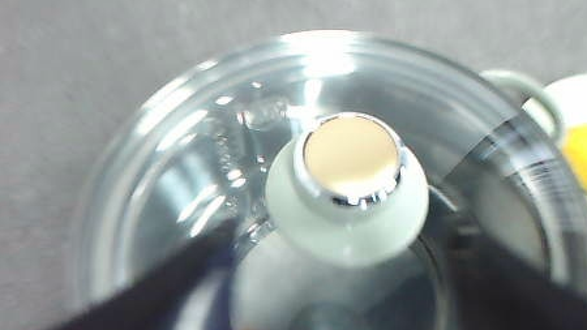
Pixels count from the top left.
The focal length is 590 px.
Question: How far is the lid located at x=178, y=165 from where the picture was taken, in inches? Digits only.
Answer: 12.7

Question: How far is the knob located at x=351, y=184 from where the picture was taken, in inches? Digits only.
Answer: 9.1

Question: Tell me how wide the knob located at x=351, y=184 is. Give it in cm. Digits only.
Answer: 6.2

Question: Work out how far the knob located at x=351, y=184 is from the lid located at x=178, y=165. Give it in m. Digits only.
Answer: 0.130

